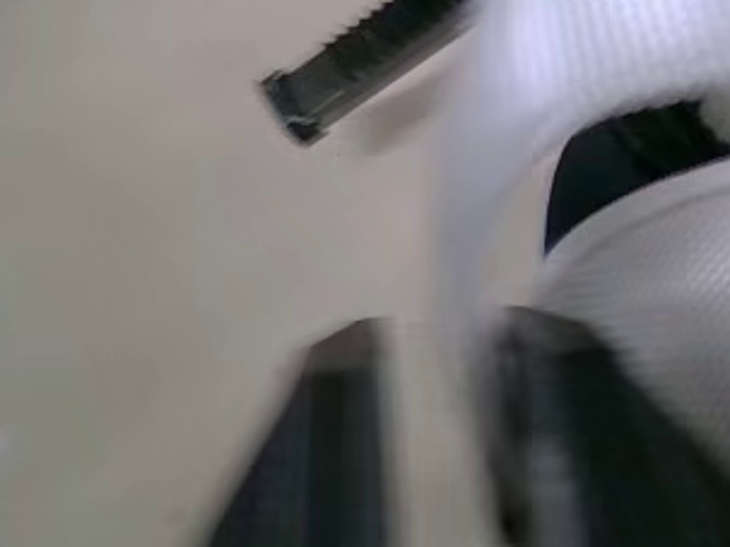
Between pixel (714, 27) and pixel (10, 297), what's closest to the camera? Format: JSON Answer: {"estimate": "pixel (714, 27)"}
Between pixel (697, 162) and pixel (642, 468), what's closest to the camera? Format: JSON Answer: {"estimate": "pixel (642, 468)"}
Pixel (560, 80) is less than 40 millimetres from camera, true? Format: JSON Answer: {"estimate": false}
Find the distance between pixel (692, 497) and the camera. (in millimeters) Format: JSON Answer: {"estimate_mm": 71}
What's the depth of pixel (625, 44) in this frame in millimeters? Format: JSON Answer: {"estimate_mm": 77}
